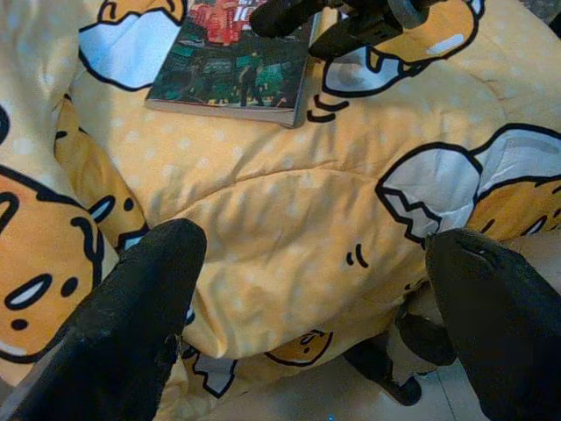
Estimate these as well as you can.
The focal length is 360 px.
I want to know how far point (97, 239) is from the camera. approximately 244 mm
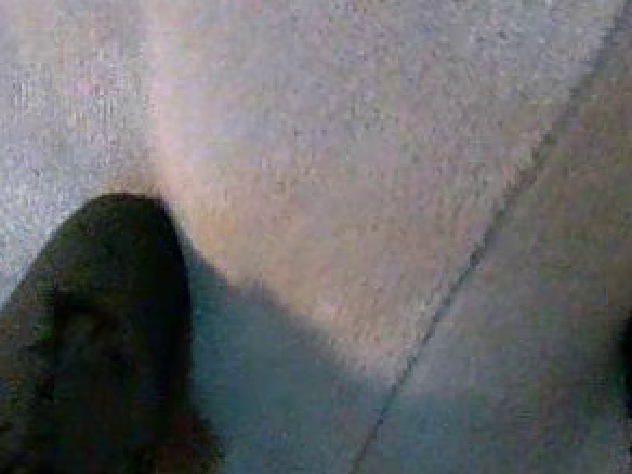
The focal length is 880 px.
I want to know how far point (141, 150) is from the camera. approximately 93 mm
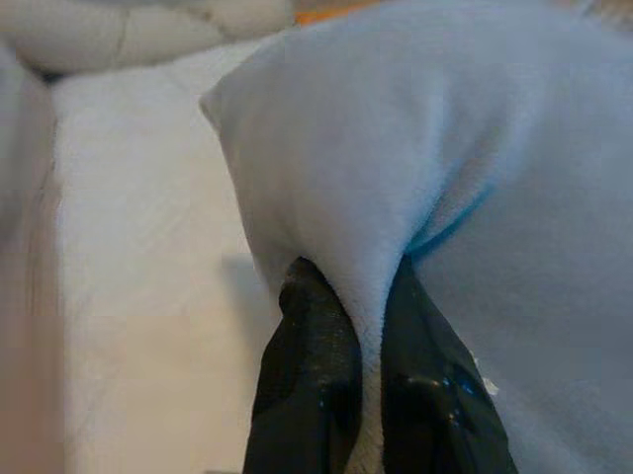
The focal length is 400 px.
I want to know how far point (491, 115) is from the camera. approximately 101 mm
